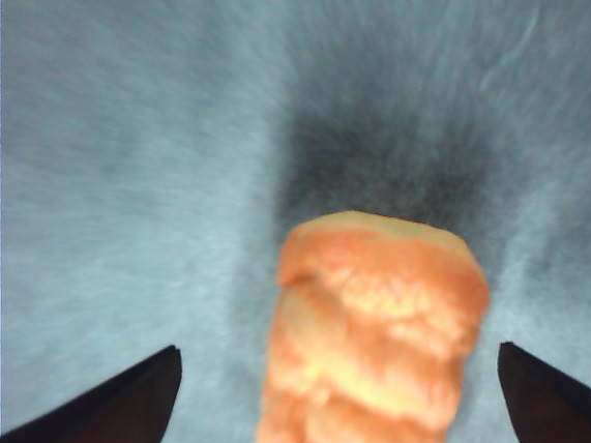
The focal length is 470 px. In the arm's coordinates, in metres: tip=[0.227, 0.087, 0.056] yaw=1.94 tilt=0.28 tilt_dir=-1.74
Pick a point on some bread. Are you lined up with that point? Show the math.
Bread: pixel (367, 352)
Where the gripper would land: (343, 359)
Error right in the image ≈ 0.009 m
Error up in the image ≈ 0.010 m
Image right, in the arm's axes = (cos(yaw), sin(yaw)) = (cos(1.94), sin(1.94)) = (-0.361, 0.933)
Image up, in the arm's axes = (-sin(yaw), cos(yaw)) = (-0.933, -0.361)
Move = error right · image right + error up · image up = 0.009 · (-0.361, 0.933) + 0.010 · (-0.933, -0.361) = (-0.013, 0.005) m
Goal = tip + move = (0.227, 0.087) + (-0.013, 0.005) = (0.214, 0.092) m
Length of the move = √((-0.013)² + 0.005²) = 0.014 m
Lined up (within 0.02 m)? 0.014 < 0.02, so yes
